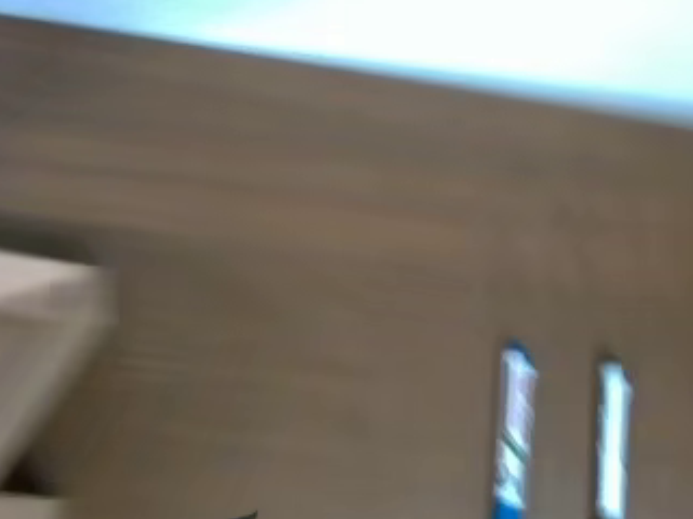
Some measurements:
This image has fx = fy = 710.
depth of the surface at x=237, y=310
Measure in metres. Answer in a sentence.
Answer: Its depth is about 0.478 m.
Let me know the depth of the surface at x=161, y=344. Measure in metres. Tell me briefly.
Answer: About 0.471 m from the camera.
Can you tell if the surface at x=131, y=61 is closer to the camera than the surface at x=354, y=459? True or false?
Answer: false
Please tell me the depth of the surface at x=94, y=401 as seen from the camera. Measure in metres. Answer in a sentence.
Answer: I'd estimate 0.459 m.
Check: the surface at x=609, y=414 nearer than 0.2 m to camera? True or false?
Answer: false
Distance between the surface at x=131, y=61 and the surface at x=94, y=401 please
Measure in metres. Answer in a sentence.
Answer: It comes to 0.244 m.
